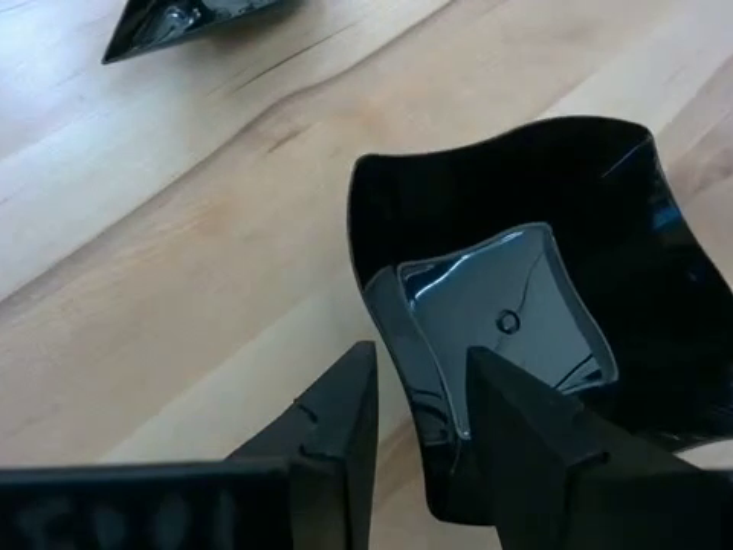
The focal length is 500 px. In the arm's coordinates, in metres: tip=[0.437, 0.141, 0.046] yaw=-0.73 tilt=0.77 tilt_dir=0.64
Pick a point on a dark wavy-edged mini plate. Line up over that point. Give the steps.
Dark wavy-edged mini plate: at (529, 257)
Going straight down, the gripper lands at: (412, 380)
Error right in the image ≈ 0.033 m
Error up in the image ≈ 0.035 m
Image right, in the arm's axes = (cos(yaw), sin(yaw)) = (cos(-0.73), sin(-0.73)) = (0.745, -0.667)
Image up, in the arm's axes = (-sin(yaw), cos(yaw)) = (0.667, 0.745)
Move = error right × image right + error up × image up = 0.033 × (0.745, -0.667) + 0.035 × (0.667, 0.745) = (0.048, 0.004) m
Target = tip + move = (0.437, 0.141) + (0.048, 0.004) = (0.485, 0.145) m
Distance to move = √(0.048² + 0.004²) = 0.048 m
Lined up to begin with (within 0.02 m)? 0.048 ≥ 0.02, so no
